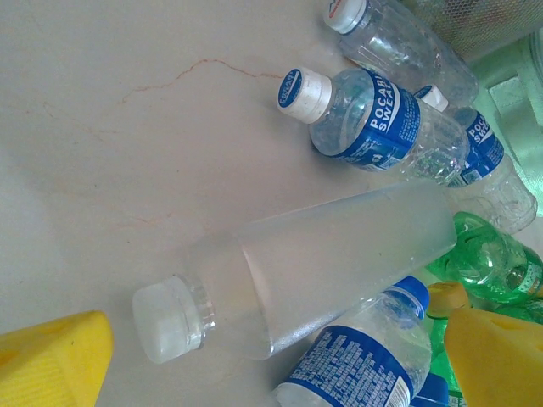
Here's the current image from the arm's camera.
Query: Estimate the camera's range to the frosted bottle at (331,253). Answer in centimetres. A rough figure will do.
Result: Roughly 16 centimetres.
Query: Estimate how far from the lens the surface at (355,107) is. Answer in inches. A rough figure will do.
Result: Roughly 8 inches.
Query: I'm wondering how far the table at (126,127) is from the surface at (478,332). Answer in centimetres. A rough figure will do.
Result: Roughly 17 centimetres.
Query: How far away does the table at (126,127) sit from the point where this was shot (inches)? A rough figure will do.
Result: Roughly 7 inches.
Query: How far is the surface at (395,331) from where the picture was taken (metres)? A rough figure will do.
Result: Roughly 0.18 metres.
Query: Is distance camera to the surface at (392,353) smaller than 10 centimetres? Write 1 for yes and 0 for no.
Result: 0
